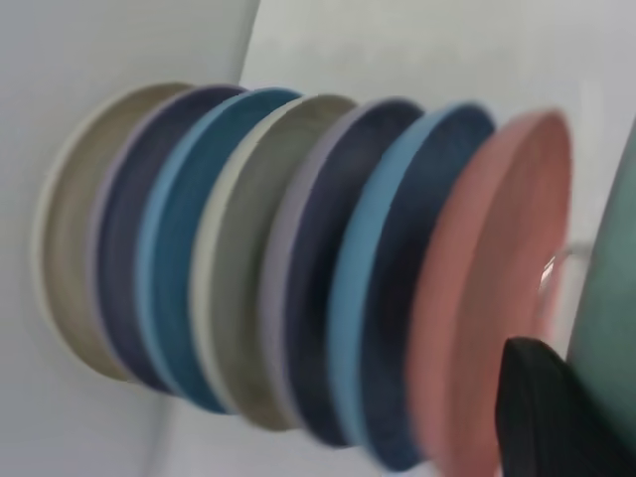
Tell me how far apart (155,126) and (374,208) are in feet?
0.514

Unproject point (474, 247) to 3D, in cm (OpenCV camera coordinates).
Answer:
(5.8, 0.1, 23.8)

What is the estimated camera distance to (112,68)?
0.462 metres

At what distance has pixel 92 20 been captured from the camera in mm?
442

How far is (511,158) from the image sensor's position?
0.254 meters

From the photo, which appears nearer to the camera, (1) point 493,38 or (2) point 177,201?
(2) point 177,201

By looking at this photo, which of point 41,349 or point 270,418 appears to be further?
point 41,349

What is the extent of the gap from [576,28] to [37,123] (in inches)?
14.70

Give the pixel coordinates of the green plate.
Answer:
(611,329)

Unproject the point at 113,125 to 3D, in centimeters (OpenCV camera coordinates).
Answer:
(-13.1, -7.5, 38.2)

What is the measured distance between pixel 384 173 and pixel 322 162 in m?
0.030

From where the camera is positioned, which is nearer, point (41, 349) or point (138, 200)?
point (138, 200)

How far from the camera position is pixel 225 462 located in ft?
1.608

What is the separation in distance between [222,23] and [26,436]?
1.211 feet

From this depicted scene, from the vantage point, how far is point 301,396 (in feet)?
0.924

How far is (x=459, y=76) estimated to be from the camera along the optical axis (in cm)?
44.0

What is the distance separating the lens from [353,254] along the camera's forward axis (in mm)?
256

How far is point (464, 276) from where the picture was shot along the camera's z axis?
0.237 meters
